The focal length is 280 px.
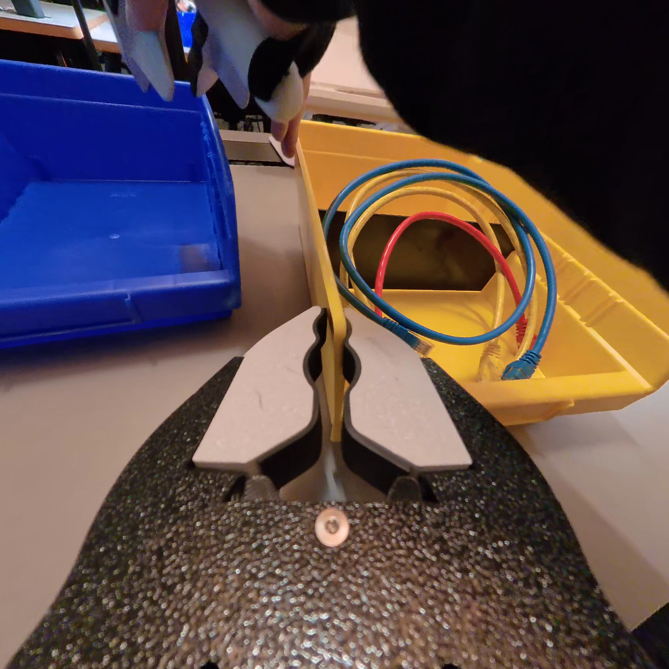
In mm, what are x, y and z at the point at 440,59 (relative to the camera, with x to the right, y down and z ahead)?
(24, -62, 64)

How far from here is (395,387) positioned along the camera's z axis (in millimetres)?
83

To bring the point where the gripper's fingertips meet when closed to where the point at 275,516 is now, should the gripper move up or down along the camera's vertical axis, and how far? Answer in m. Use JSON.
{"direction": "down", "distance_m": 0.043}

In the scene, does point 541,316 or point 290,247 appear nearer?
point 541,316

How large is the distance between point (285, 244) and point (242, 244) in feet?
0.151

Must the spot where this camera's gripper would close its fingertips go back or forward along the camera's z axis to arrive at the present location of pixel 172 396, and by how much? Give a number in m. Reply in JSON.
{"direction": "forward", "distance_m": 0.037}

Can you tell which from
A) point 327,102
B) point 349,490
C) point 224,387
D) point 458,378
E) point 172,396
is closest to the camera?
point 224,387

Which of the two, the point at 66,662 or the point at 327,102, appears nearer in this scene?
the point at 66,662

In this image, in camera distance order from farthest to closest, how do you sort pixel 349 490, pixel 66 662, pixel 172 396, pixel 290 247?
pixel 290 247 → pixel 172 396 → pixel 349 490 → pixel 66 662

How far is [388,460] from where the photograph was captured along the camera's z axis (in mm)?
65

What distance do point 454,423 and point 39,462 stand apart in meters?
0.203

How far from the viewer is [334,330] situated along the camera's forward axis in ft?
0.382

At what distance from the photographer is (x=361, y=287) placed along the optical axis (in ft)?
0.555

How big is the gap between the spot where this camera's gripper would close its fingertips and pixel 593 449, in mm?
212

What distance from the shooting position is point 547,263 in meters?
0.188

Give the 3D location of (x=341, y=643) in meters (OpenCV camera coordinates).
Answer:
(0.001, 0.041, 0.038)

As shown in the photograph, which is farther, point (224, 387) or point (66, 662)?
point (224, 387)

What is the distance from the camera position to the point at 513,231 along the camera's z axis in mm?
214

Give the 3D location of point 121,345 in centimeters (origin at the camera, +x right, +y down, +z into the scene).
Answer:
(-15.2, 0.8, 19.9)

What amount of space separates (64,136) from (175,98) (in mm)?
126

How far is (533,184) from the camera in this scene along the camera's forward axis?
0.242ft

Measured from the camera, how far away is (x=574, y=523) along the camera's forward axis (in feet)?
0.538

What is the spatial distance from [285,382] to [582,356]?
8.98 inches

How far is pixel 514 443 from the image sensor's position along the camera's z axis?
0.222ft

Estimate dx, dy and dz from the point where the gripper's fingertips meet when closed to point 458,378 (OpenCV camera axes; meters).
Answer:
(0.096, 0.045, 0.074)

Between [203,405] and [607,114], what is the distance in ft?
0.353

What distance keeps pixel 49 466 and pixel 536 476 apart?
0.213m
